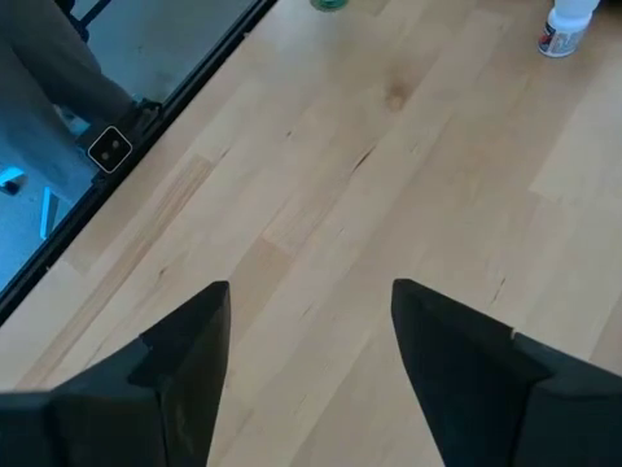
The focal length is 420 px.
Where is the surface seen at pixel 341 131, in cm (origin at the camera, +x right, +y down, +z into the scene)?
(3.1, -10.8, 45.2)

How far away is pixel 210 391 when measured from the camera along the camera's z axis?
0.270 feet

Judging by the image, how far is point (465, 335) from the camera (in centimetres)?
7.7

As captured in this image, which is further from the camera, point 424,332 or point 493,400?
point 424,332

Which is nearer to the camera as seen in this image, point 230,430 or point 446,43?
point 230,430

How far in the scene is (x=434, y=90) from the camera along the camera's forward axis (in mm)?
454

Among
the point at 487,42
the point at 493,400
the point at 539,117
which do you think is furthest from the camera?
the point at 487,42

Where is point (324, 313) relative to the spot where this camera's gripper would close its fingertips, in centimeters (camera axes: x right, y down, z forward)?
(1.0, 5.2, 26.6)

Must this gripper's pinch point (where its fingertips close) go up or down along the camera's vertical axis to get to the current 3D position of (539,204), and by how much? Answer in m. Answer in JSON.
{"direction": "up", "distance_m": 0.044}

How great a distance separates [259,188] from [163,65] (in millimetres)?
1552

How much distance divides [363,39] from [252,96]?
0.147 metres

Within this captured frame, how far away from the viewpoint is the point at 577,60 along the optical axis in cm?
43.9

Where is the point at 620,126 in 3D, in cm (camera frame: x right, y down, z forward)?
(27.9, -9.7, 40.3)

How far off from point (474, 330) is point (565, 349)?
312 mm

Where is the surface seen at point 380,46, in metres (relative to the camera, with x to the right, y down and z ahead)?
(0.079, -0.216, 0.492)

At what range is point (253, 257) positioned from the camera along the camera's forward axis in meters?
0.409

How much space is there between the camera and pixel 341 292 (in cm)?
38.0

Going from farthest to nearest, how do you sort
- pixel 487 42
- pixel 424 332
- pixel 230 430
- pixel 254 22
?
pixel 254 22 > pixel 487 42 > pixel 230 430 > pixel 424 332

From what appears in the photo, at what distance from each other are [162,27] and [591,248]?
76.70 inches

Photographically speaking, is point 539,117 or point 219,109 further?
point 219,109

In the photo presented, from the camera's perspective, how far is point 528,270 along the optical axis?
0.364 metres

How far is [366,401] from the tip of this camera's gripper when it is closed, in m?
0.262

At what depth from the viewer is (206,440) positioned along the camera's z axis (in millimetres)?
82

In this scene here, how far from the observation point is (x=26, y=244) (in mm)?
1493

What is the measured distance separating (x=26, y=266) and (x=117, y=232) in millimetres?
115

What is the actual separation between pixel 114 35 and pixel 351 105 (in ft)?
6.134

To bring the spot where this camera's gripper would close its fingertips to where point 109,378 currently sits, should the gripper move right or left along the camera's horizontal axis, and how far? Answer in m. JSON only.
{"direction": "left", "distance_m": 0.030}
